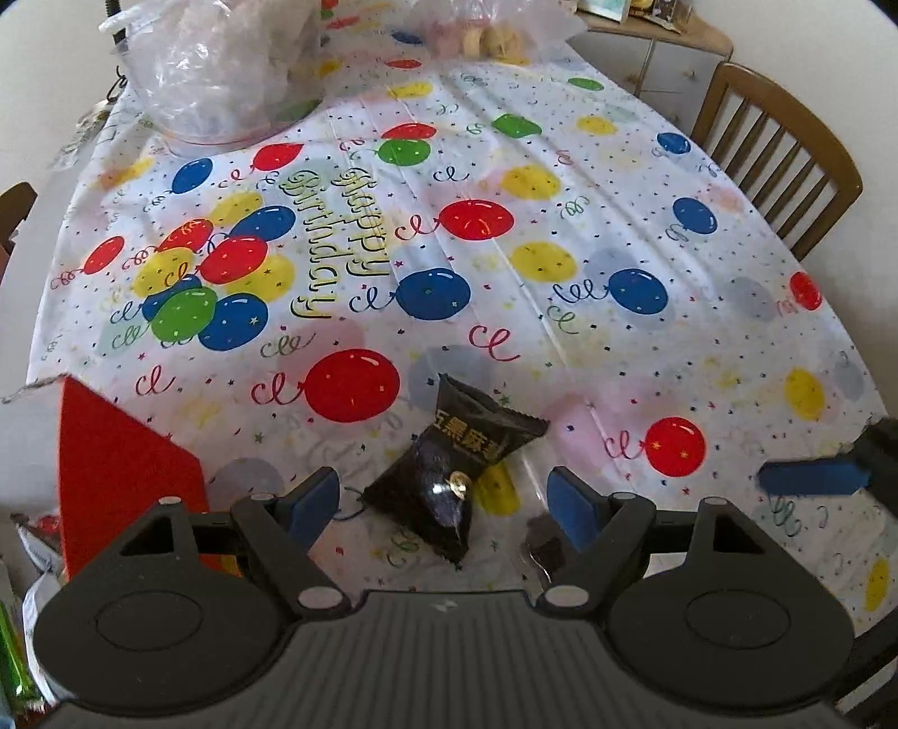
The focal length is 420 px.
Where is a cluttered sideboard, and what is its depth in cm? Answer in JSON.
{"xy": [665, 67], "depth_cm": 60.2}
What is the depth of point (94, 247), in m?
0.266
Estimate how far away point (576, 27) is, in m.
0.355
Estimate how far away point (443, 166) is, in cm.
29.9
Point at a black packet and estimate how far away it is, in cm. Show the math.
Location: (425, 489)
Endpoints: (410, 529), (494, 401)
Size in pixels = √((494 − 410)² + (529 − 401)²) = 153 px
Real size ≈ 6.8 cm
Depth = focal length × real size / size in pixels = 420 × 6.8 / 153 = 18.7 cm
